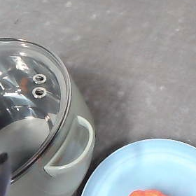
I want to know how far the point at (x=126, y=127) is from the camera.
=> 48.5 centimeters
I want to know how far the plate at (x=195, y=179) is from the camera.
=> 41.0 centimeters
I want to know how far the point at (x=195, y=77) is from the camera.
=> 51.2 centimeters
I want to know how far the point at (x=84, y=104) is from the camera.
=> 42.4 centimeters
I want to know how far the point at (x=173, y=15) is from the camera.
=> 61.0 centimeters
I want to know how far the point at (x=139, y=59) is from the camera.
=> 56.2 centimeters
